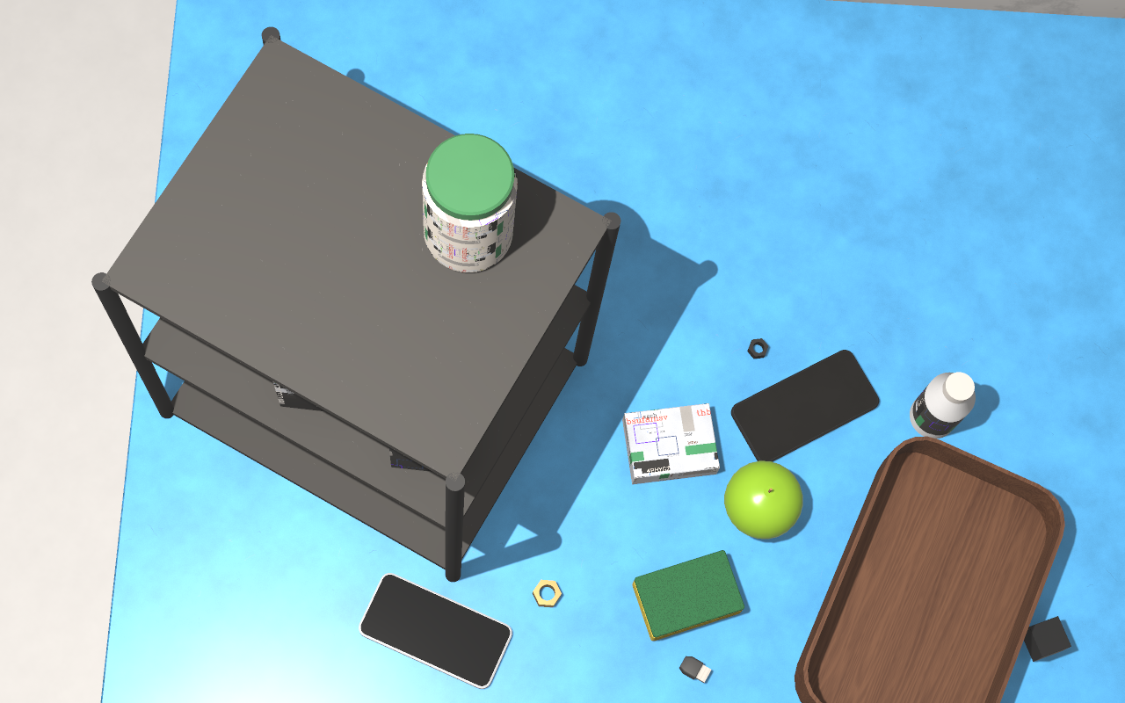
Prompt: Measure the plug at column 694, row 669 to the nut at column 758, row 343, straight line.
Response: 0.36 m.

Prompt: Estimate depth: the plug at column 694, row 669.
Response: 1.96 m.

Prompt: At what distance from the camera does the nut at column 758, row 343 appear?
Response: 2.08 m.

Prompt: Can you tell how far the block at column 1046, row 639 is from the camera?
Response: 1.97 m.

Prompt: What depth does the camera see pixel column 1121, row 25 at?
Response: 2.23 m.

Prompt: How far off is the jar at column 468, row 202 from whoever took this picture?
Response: 1.53 m.

